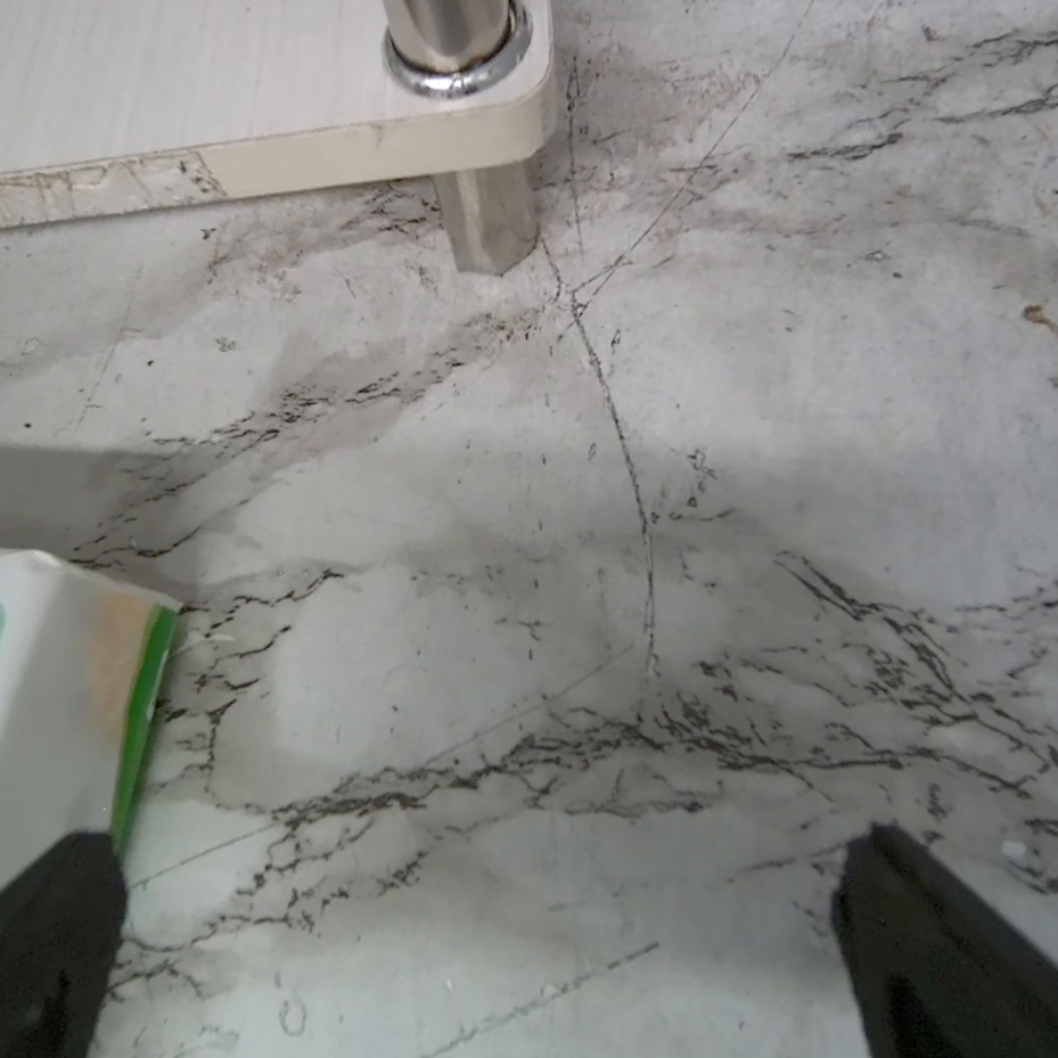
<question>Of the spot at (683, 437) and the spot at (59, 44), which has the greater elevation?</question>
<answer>the spot at (59, 44)</answer>
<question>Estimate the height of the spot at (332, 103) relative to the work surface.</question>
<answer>6.5 cm</answer>
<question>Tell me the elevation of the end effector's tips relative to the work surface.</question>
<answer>7.4 cm</answer>
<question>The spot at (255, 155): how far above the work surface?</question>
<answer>6.2 cm</answer>
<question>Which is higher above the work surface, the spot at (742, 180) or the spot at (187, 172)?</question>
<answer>the spot at (187, 172)</answer>
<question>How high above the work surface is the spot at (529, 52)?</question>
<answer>6.5 cm</answer>
